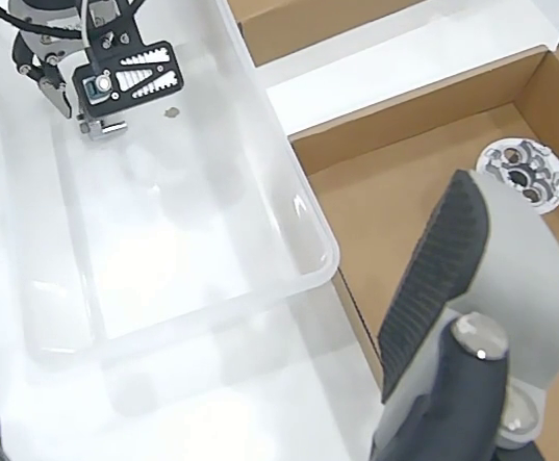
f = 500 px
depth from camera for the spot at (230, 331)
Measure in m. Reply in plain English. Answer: The depth of the spot at (230, 331) is 0.387 metres.
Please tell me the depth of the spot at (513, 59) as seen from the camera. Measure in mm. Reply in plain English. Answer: In camera coordinates, the spot at (513, 59) has a depth of 374 millimetres.
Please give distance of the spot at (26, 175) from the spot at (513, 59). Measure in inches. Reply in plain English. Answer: The Euclidean distance from the spot at (26, 175) to the spot at (513, 59) measures 16.0 inches.
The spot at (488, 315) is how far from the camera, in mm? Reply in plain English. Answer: The distance from the camera to the spot at (488, 315) is 88 millimetres.
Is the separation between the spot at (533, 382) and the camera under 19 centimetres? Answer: Yes
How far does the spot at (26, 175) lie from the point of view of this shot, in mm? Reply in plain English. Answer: The spot at (26, 175) has a depth from the camera of 418 millimetres.
